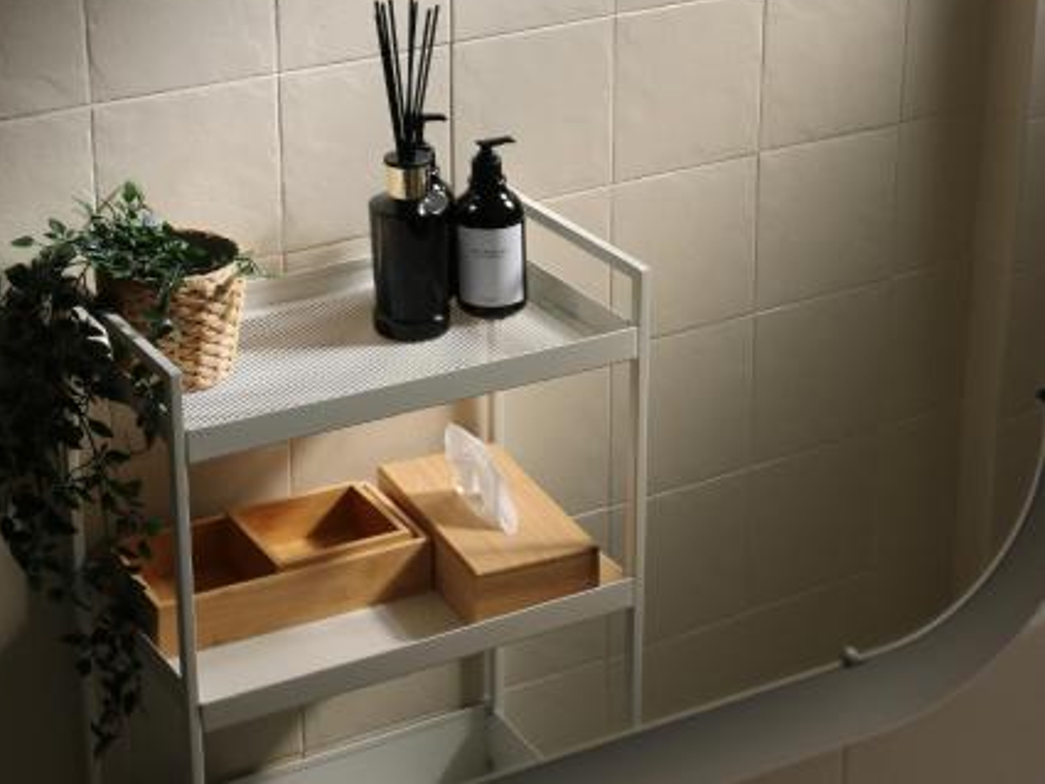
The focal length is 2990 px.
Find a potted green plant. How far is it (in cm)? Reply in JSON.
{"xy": [74, 399], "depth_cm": 275.6}
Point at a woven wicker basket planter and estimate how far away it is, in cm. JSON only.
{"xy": [193, 320], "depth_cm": 284.2}
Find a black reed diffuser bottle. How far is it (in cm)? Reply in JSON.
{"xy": [409, 195], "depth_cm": 286.0}
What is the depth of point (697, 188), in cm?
302.3
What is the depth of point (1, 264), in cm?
267.5
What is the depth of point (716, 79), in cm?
300.5
